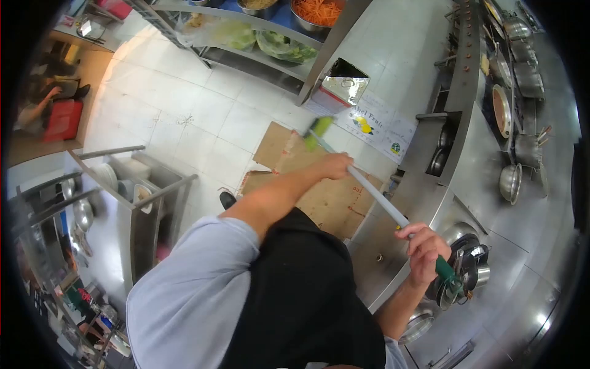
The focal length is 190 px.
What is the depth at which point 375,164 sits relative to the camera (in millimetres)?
1483

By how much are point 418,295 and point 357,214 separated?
4.379 feet

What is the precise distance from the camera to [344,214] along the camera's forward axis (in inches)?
62.64

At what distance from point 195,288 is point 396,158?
5.570 feet

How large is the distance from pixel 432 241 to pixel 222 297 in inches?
12.04

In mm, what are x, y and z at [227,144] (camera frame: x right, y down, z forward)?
(-533, -315, 1336)

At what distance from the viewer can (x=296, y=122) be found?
4.397 feet

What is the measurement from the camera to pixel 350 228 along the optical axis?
164.5 cm

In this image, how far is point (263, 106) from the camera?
1.321m

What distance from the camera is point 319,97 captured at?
4.273 feet

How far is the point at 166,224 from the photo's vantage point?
3.552 ft

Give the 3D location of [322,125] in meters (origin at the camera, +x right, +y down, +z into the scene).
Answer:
(0.187, -0.456, 1.378)

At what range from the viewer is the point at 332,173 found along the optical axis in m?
0.553

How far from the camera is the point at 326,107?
4.369ft

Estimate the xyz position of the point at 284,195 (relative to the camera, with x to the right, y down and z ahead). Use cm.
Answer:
(-3.0, 2.2, 41.4)

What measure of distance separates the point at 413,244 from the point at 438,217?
69.0 cm
